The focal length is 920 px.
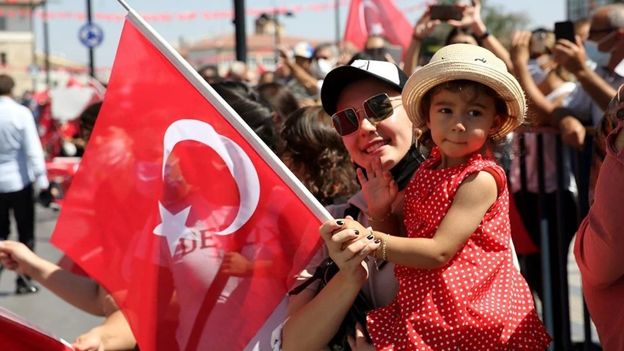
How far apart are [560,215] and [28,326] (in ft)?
9.58

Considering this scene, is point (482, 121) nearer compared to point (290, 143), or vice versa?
point (482, 121)

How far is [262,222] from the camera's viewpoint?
2.57 m

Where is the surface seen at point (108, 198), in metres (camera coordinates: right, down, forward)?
(-0.61, 0.07, 2.77)

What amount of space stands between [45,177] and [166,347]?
7737mm

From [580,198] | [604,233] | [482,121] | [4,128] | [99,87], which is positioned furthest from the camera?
[99,87]

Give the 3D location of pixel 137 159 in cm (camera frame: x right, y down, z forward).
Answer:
(-52, -5, 273)

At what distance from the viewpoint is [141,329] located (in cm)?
265

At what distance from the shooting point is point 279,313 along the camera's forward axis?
8.38 ft

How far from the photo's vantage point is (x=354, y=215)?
265cm

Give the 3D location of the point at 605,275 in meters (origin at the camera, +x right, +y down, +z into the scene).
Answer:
(0.65, 0.22, 2.05)

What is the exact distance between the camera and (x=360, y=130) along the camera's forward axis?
266 centimetres

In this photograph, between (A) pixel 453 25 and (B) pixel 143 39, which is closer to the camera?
(B) pixel 143 39

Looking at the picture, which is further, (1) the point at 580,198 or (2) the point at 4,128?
(2) the point at 4,128

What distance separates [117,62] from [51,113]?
18.8 meters

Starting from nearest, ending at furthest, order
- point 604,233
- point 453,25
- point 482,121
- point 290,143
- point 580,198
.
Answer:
point 604,233 → point 482,121 → point 290,143 → point 580,198 → point 453,25

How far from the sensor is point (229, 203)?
261 cm

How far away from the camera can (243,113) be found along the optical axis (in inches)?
141

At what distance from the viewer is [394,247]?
7.43 feet

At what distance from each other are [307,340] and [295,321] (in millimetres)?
67

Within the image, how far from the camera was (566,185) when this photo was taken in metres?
4.88

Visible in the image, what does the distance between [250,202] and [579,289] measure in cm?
515

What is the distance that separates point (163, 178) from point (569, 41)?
2615 mm
